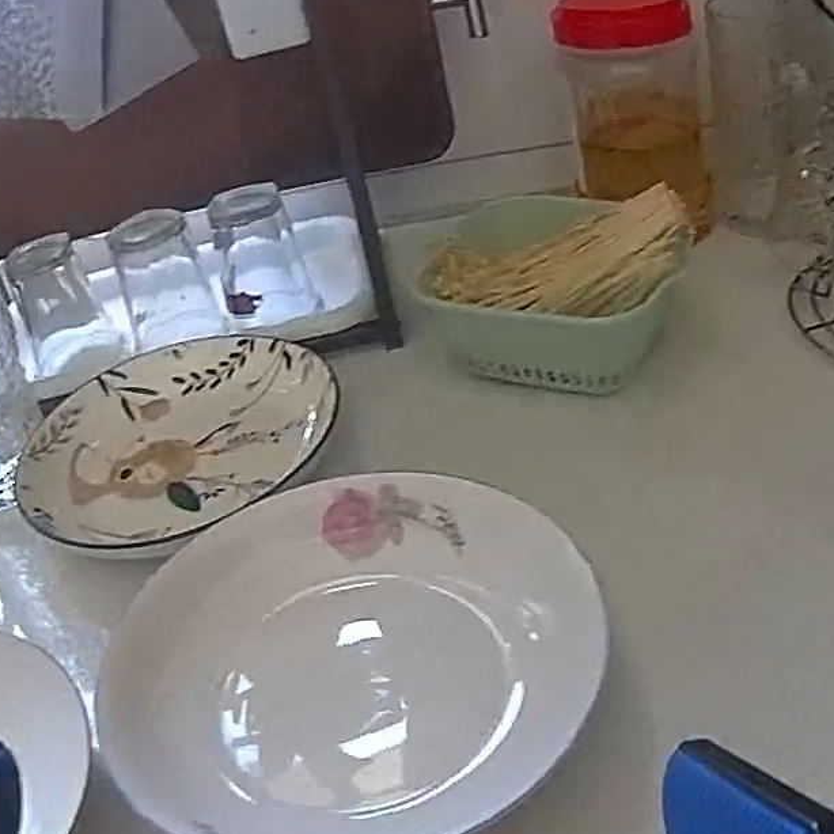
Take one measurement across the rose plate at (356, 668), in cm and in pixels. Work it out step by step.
True size ≈ 19.6 cm
Edges: (99, 741), (604, 607)
Apparent size = √((604 - 99)² + (741 - 607)²) = 522 px
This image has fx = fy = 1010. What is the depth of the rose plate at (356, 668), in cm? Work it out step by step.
Distance from the camera = focal length × true size / apparent size = 1010 × 19.6 / 522 = 37.9 cm
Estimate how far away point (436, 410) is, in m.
0.54
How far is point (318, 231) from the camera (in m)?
0.63
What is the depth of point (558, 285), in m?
0.50
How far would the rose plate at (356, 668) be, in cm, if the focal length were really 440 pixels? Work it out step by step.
Distance from the camera = focal length × true size / apparent size = 440 × 19.6 / 522 = 16.5 cm
